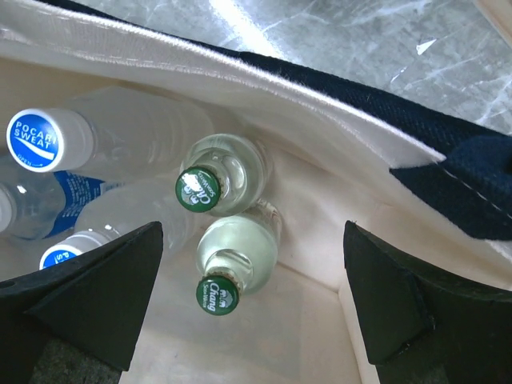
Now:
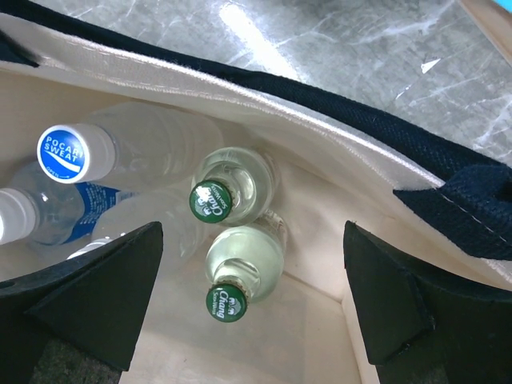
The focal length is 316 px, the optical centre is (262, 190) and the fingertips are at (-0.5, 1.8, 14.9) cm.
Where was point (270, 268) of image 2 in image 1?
[264, 259]
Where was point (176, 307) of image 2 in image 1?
[166, 301]
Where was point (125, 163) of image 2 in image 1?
[105, 151]
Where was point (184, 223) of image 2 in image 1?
[172, 214]
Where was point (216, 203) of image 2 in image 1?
[204, 191]
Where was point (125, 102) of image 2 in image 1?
[105, 87]
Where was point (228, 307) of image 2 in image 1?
[219, 300]
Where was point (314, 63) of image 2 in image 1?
[305, 46]
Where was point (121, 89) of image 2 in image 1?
[91, 65]
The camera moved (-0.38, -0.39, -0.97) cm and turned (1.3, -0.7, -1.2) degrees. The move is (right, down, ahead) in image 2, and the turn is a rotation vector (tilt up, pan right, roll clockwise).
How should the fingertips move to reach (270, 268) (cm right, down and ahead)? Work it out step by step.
Same point in image 1: (264, 259)
Lens distortion: small
With the camera's turn undone = (264, 259) rotated by (-1.3, 0.7, 1.2) degrees = (266, 267)
Shift in x = 266 - 270 = -4 px, too small to triangulate
Depth by eye ≈ 24.8 cm
Right of the camera = (x - centre x) × depth / focal length = (270 - 262) × 24.8 / 316 = 0.6 cm
Down from the camera = (y - centre y) × depth / focal length = (268 - 190) × 24.8 / 316 = 6.1 cm
From the fingertips = (right, down, depth) - fingertips = (0.6, 6.1, 24.8) - (-0.5, 1.8, 14.9) = (1.1, 4.3, 9.9) cm
Between the fingers? no
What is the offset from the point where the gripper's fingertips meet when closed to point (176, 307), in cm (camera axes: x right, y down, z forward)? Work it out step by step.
Same point in image 1: (166, 301)
Lens distortion: small
With the camera's turn undone = (166, 301) rotated by (-1.3, 0.7, 1.2) degrees = (167, 307)
Shift in x = 167 - 176 = -9 px, too small to triangulate
Depth by eye ≈ 25.8 cm
Right of the camera ≈ -7.1 cm
Down from the camera ≈ 9.7 cm
From the fingertips = (right, down, depth) - fingertips = (-7.1, 9.7, 25.8) - (-0.5, 1.8, 14.9) = (-6.6, 7.9, 10.9) cm
Between the fingers? no
